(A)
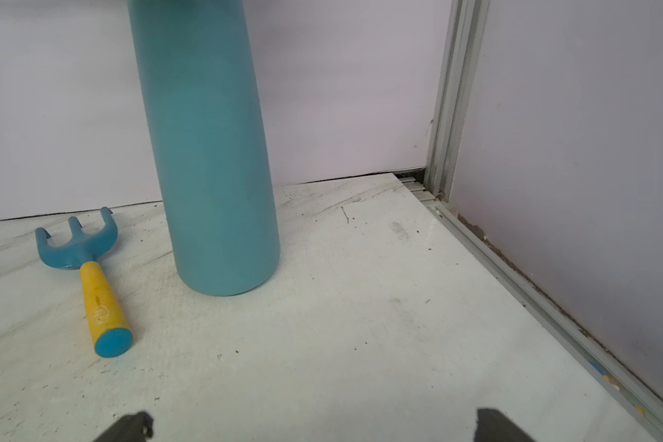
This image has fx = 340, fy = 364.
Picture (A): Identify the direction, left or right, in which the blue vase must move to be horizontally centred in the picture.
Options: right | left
right
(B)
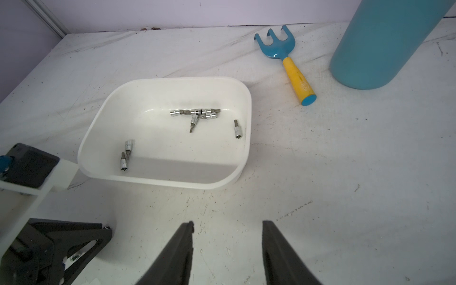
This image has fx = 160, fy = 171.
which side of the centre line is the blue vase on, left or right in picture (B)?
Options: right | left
right
